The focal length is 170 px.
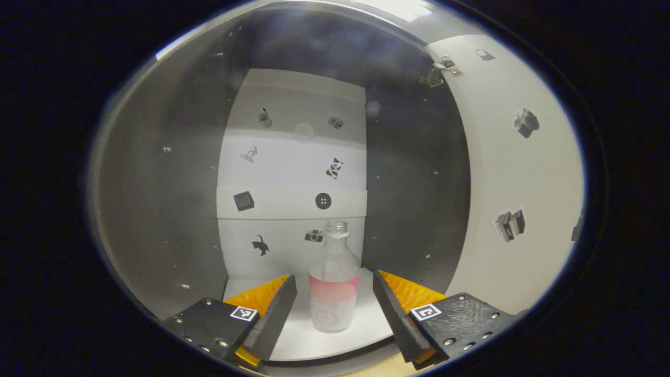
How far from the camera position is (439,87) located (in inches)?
2.59

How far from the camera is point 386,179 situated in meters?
0.120

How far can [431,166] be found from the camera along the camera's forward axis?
0.083 metres

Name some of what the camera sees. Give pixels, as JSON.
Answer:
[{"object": "cabinet door", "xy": [518, 173]}, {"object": "clear bottle", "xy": [334, 285]}, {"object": "white shelf", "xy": [361, 327]}, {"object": "grey cabinet", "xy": [157, 209]}]

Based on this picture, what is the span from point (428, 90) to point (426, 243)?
0.351 ft

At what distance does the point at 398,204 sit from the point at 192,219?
0.399 ft

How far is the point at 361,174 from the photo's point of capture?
0.458 ft

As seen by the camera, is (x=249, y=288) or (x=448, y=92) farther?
(x=249, y=288)

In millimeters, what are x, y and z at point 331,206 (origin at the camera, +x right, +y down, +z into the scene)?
(-3, 13, 128)

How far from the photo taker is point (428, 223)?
0.275 feet

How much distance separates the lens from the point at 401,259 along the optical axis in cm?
10.1

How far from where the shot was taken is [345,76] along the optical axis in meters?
0.119

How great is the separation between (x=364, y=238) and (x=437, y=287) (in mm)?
84

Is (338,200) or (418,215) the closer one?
(418,215)

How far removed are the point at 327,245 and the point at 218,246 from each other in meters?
0.084

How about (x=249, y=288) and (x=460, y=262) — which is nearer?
(x=460, y=262)

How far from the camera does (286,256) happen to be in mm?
113

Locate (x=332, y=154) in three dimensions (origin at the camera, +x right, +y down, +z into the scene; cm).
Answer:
(-0.2, -3.2, 12.8)
